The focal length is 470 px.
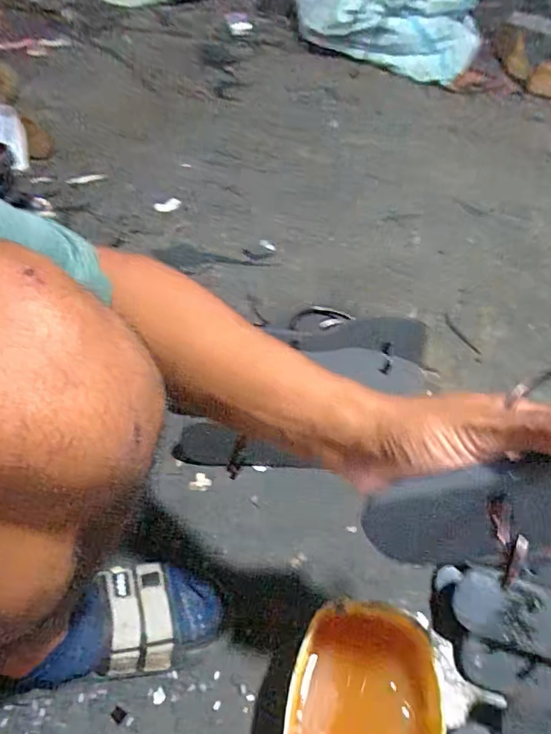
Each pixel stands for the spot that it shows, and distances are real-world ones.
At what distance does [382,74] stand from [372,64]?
0.037 meters

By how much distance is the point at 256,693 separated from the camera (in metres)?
0.432

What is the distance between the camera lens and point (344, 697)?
390mm

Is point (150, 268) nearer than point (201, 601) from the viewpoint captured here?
Yes

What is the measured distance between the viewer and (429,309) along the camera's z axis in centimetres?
83.6

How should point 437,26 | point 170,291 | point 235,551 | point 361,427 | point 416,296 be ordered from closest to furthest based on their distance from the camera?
point 361,427 → point 170,291 → point 235,551 → point 416,296 → point 437,26

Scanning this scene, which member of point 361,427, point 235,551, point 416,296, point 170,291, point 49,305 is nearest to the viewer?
point 49,305

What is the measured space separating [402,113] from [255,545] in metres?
1.197

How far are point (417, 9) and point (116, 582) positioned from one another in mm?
1565

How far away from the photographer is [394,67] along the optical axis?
1419 mm

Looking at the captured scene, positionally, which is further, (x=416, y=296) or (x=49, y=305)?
(x=416, y=296)

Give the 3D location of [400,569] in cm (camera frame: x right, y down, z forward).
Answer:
(14.6, 23.8, 50.3)

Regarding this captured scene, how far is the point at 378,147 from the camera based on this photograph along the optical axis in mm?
1236

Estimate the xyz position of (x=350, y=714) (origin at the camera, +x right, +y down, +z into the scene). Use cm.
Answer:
(6.9, 32.2, 38.0)

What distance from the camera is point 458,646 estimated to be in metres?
0.450

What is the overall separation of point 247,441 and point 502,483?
1.421ft

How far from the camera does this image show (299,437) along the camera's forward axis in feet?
0.903

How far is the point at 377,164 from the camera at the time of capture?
1.205 meters

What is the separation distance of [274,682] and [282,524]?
17.6 centimetres

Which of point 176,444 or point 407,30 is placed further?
point 407,30

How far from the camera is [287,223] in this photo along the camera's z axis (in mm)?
973

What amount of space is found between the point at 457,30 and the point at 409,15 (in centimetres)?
13.9

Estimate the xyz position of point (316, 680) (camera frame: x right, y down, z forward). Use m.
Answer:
(0.039, 0.299, 0.400)
